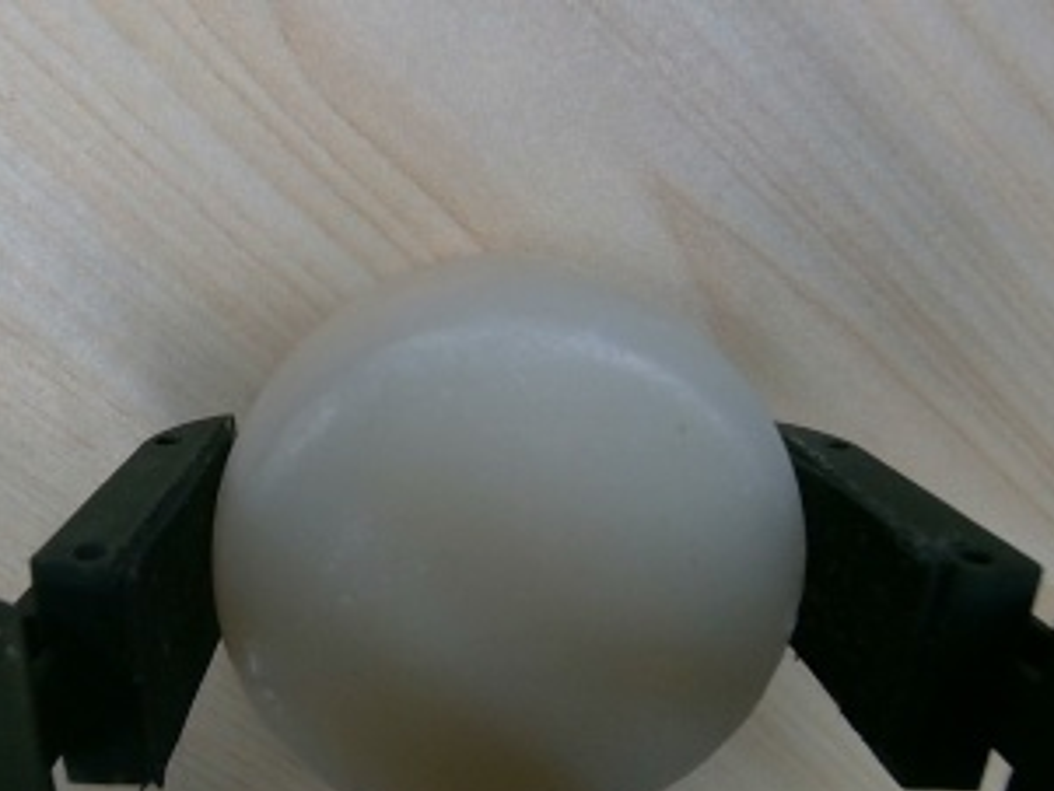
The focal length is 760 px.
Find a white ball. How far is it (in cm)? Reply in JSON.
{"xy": [512, 516], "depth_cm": 7.4}
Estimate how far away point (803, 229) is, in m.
0.106
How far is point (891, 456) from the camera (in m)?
0.116
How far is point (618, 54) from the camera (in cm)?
9.8
